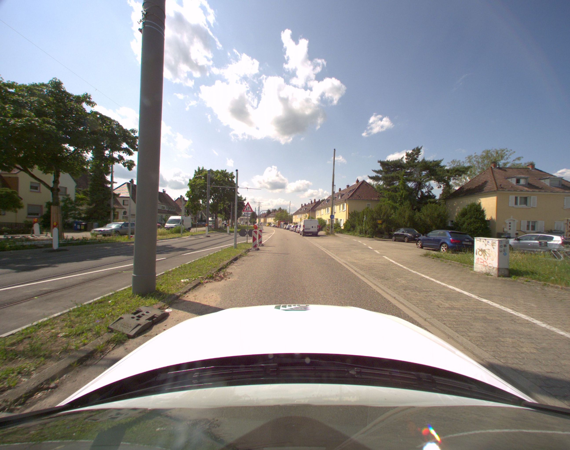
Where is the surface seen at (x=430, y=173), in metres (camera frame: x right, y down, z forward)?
(21.50, -7.61, 32.37)

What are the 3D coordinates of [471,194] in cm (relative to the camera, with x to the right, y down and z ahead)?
(2495, -397, 2913)

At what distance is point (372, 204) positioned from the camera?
38.7m

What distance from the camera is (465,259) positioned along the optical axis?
8117mm

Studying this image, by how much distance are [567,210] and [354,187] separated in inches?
1068

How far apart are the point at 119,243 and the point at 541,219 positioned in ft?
144

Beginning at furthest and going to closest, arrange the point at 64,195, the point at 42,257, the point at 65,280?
the point at 64,195 → the point at 42,257 → the point at 65,280

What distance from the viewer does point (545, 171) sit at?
96.1 feet

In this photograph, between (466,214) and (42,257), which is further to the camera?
(466,214)

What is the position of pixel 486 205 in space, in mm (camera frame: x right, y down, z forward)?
(25402, -2281, 27444)

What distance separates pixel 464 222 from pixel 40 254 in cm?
3737

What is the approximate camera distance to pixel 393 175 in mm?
33921

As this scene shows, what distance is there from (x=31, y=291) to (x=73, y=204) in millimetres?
31083

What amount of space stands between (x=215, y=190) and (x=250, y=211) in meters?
27.4

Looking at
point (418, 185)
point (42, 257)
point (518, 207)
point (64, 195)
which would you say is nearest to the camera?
point (42, 257)

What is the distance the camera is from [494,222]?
26.3m

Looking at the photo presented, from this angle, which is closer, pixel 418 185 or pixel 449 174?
pixel 449 174

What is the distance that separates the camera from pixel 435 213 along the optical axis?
90.2ft

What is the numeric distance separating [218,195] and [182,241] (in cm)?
2467

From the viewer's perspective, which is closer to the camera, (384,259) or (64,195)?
(384,259)

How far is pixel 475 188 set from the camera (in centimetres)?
2973

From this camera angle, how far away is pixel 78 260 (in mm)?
8633

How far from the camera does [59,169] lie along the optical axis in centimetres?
1448
